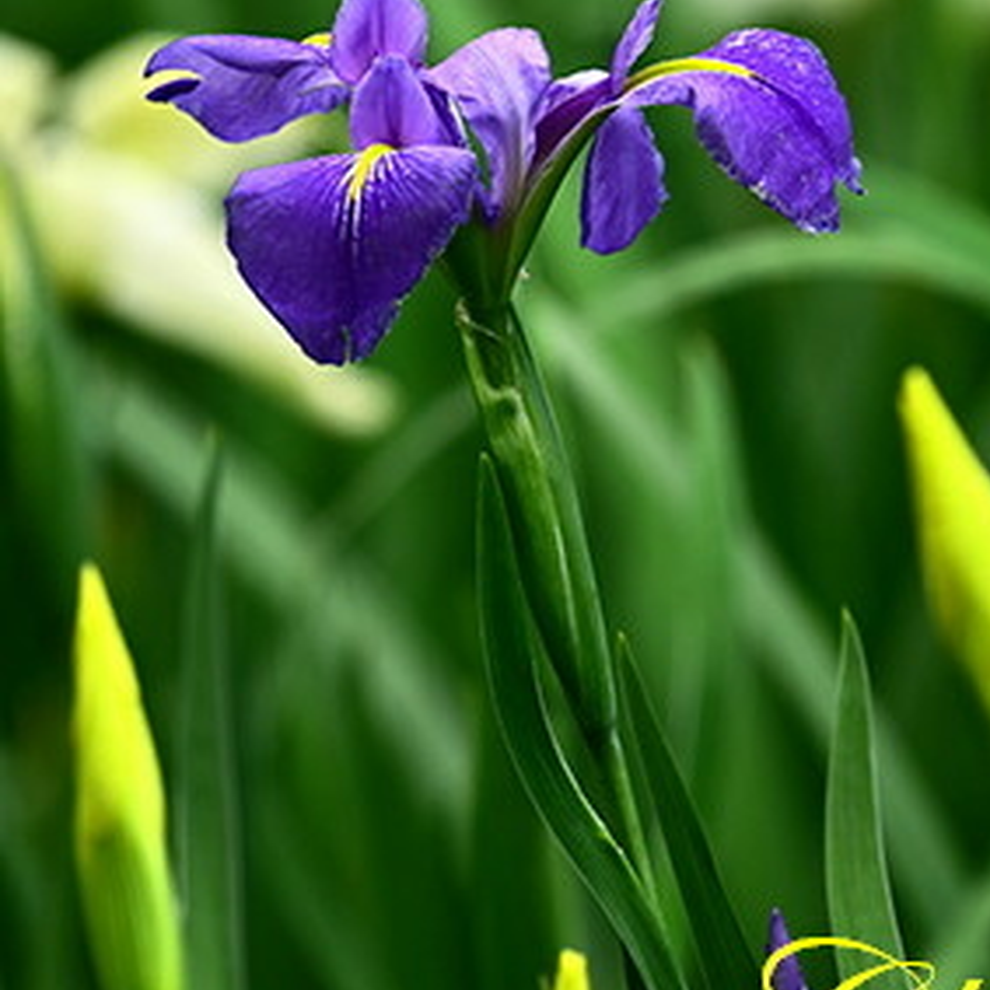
To grasp the green flower stem at pixel (547, 540), the gripper must open about 0.4 inches.
